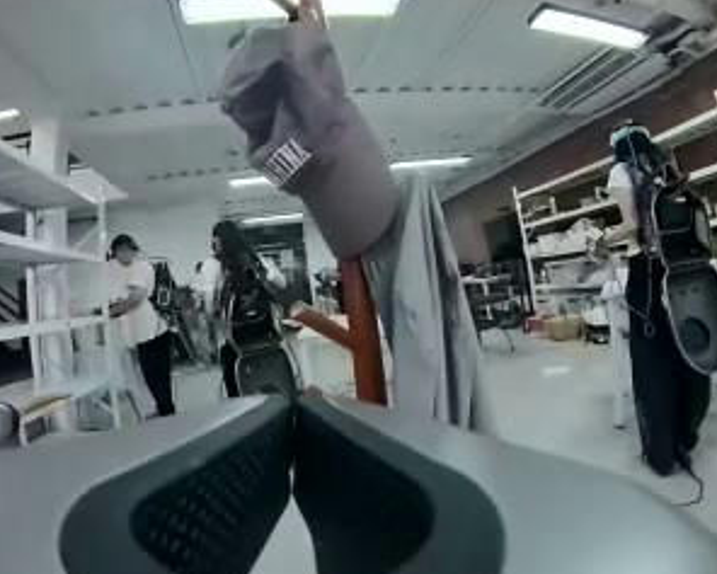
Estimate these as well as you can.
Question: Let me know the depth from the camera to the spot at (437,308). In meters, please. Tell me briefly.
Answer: Maybe 0.32m.

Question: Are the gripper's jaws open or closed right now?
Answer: Closed at the tips

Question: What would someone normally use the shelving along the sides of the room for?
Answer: It is normally used for storing and organising items.

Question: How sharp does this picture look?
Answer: It is rather soft and blurry, with little fine detail visible.

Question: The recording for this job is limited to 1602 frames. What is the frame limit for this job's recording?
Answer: 1602 frames

